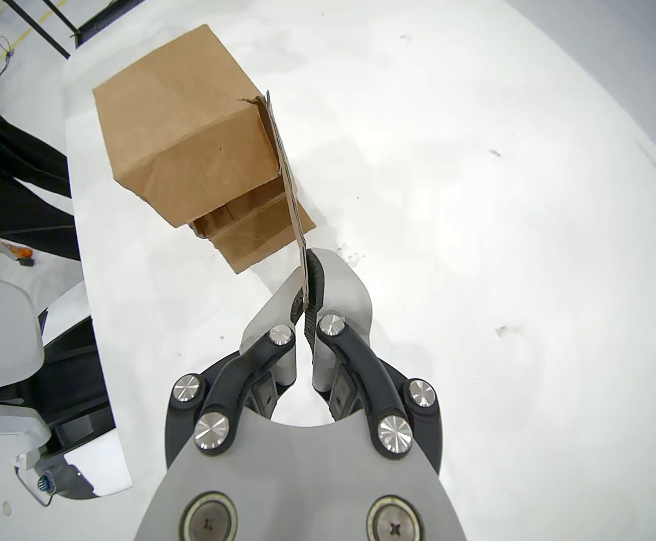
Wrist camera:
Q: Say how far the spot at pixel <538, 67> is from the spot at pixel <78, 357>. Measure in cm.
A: 98.8 cm.
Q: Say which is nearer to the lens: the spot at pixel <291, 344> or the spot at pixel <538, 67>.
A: The spot at pixel <291, 344>.
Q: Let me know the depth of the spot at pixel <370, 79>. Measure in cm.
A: 25.9 cm.
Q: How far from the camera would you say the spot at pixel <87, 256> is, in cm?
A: 29.1 cm.
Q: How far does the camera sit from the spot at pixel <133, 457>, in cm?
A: 22.9 cm.
